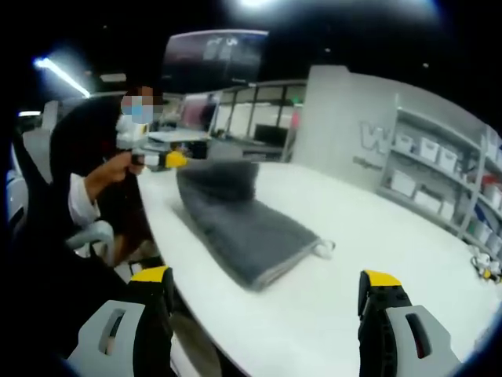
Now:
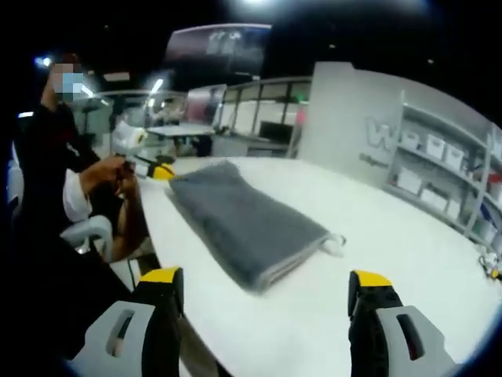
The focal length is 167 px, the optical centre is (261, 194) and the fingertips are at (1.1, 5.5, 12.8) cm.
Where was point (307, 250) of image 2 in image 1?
[300, 254]
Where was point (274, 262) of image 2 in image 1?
[270, 266]
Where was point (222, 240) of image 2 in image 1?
[223, 245]
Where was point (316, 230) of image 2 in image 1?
[308, 236]
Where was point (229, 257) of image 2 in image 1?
[229, 261]
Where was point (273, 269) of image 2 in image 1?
[269, 272]
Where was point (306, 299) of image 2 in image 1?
[299, 299]
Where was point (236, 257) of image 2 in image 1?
[235, 261]
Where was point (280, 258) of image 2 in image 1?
[276, 262]
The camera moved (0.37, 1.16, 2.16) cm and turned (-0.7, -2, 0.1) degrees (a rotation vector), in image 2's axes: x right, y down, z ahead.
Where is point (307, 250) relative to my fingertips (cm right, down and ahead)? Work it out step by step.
In image 1: (300, 254)
Lens distortion: small
Corrected for the turn = (300, 254) rotated by (0.7, 2, -0.1) degrees = (306, 252)
Shift in y = 252 − 250 = 2 px, too small to triangulate
Depth ≈ 22.0 cm
Right of the camera ≈ 6.5 cm
Down from the camera ≈ 7.8 cm
Offset = (right, down, depth) − fingertips = (6.5, 7.8, 22.0) − (1.1, 5.5, 12.8) = (5.4, 2.3, 9.2) cm
Between the fingers? no
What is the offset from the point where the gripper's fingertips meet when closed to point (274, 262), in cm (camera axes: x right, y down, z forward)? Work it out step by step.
In image 1: (270, 266)
Lens distortion: small
Corrected for the turn = (270, 266) rotated by (0.7, 2, -0.1) degrees = (276, 264)
Shift in x = 276 − 274 = 2 px, too small to triangulate
Depth ≈ 18.2 cm
Right of the camera ≈ 1.4 cm
Down from the camera ≈ 7.9 cm
Offset = (right, down, depth) − fingertips = (1.4, 7.9, 18.2) − (1.1, 5.5, 12.8) = (0.3, 2.4, 5.4) cm
Between the fingers? no
